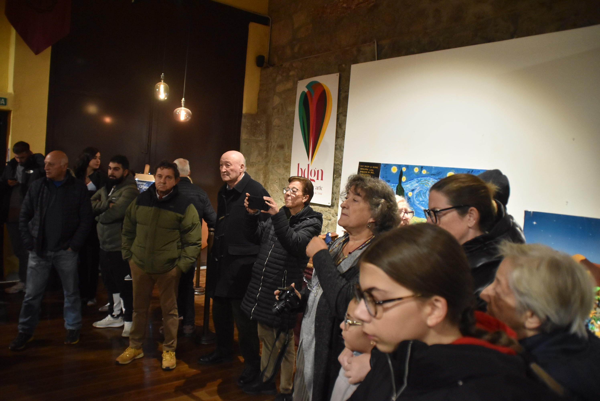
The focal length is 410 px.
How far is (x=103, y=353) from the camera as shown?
3.41m

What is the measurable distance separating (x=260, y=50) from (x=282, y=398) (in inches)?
226

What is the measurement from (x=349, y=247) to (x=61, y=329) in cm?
326

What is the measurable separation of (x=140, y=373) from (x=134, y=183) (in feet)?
5.99

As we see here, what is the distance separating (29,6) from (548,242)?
6287mm

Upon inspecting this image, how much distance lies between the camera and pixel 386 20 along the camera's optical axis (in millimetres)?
5035

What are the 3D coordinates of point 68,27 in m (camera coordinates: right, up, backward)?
(-3.01, 2.25, -5.36)

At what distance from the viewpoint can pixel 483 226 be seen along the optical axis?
1568 millimetres

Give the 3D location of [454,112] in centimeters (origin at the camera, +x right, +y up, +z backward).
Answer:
(153, 87, -407)

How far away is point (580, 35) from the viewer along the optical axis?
3205mm

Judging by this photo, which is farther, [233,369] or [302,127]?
[302,127]

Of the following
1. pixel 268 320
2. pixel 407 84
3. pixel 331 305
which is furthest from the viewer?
pixel 407 84

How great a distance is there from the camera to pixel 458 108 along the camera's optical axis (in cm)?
405

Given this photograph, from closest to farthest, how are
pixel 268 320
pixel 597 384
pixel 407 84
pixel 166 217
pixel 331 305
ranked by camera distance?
1. pixel 597 384
2. pixel 331 305
3. pixel 268 320
4. pixel 166 217
5. pixel 407 84

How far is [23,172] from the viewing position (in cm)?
469

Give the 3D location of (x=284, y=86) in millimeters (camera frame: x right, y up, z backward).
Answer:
(-245, 1793, -6496)

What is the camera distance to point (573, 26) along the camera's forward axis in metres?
3.43

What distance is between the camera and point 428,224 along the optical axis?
0.96m

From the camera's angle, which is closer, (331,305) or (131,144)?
(331,305)

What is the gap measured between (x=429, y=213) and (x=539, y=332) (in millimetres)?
708

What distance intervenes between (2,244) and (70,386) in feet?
10.1

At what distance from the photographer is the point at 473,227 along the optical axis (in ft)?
5.13
